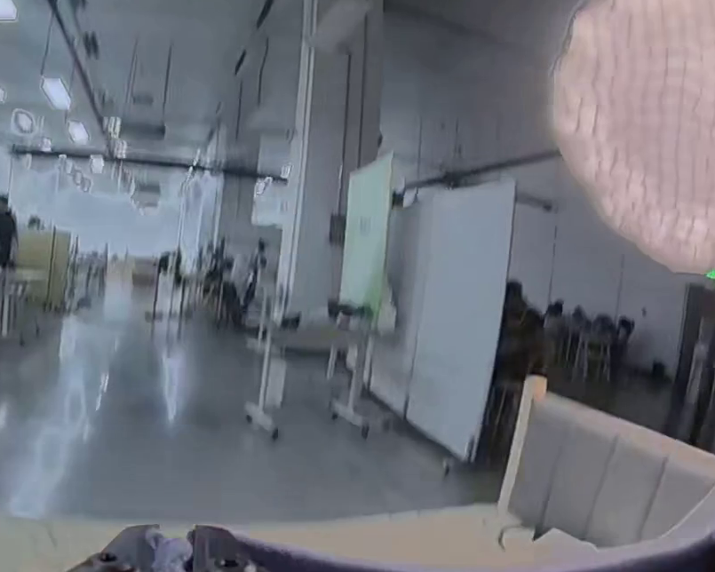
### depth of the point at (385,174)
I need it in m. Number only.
4.409

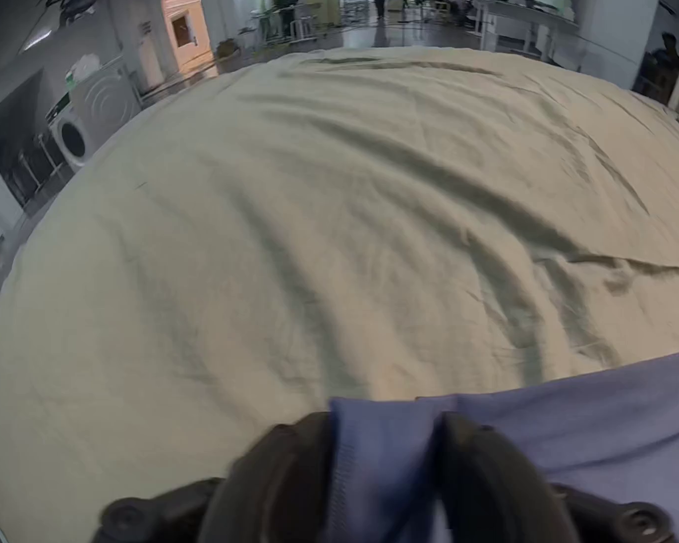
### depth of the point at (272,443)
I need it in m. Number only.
0.074

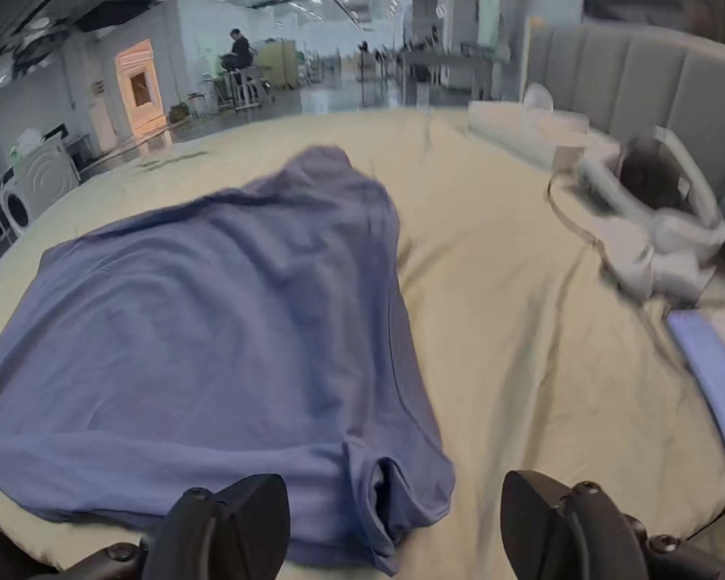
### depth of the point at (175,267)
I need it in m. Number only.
0.299

